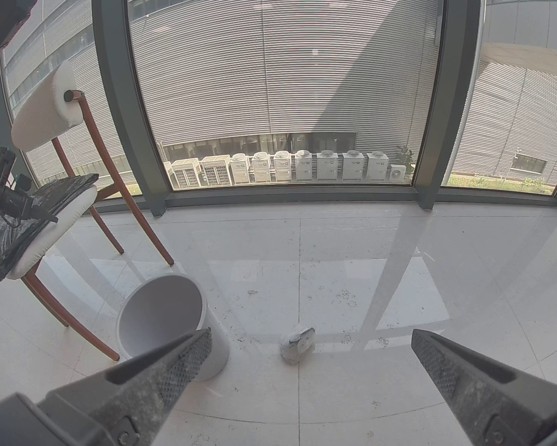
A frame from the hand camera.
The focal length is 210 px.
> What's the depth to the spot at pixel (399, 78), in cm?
72.5cm
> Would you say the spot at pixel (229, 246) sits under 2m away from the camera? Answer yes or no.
yes
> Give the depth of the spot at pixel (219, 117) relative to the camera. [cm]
94.3cm
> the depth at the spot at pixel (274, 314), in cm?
63.4cm
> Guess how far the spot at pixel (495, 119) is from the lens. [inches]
27.0in
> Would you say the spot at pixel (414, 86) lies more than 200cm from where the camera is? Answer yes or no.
no
